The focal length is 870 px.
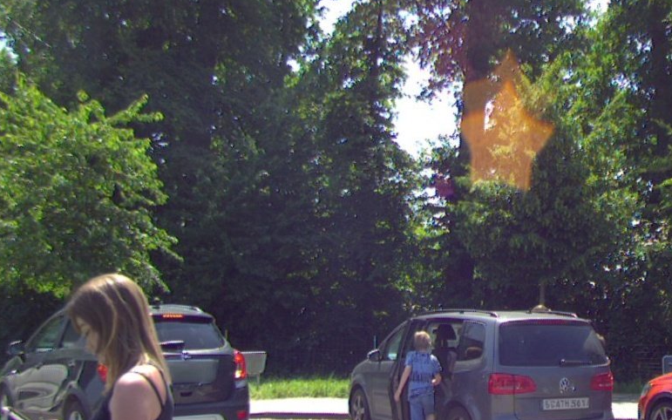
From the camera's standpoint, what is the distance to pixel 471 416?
28.4 feet

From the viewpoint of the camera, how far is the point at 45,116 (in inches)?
743

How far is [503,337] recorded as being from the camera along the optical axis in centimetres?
865

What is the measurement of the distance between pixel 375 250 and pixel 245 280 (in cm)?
417

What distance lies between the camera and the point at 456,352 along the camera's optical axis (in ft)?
31.1

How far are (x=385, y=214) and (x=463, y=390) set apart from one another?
18.5 metres

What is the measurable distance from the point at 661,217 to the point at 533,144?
10534mm

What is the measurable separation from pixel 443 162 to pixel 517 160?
961 cm

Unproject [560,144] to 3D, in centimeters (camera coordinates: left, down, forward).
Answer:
(-485, -138, 1856)

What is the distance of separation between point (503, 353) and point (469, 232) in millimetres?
10400

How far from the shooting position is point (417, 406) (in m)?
9.04

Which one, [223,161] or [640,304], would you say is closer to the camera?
[640,304]

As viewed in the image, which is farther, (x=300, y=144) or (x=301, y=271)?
(x=301, y=271)

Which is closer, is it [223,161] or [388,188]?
[223,161]

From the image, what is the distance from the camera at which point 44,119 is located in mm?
18988

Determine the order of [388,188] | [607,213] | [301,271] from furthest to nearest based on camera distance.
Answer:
1. [301,271]
2. [388,188]
3. [607,213]

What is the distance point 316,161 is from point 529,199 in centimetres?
1241

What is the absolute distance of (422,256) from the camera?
88.5 ft

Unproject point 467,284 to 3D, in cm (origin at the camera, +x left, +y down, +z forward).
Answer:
(-452, 244, 2931)

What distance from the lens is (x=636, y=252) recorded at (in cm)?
2380

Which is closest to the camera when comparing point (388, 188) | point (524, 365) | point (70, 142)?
point (524, 365)

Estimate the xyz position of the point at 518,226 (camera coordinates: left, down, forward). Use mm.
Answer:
(-3874, 326, 18135)

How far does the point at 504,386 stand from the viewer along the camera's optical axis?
8.41m
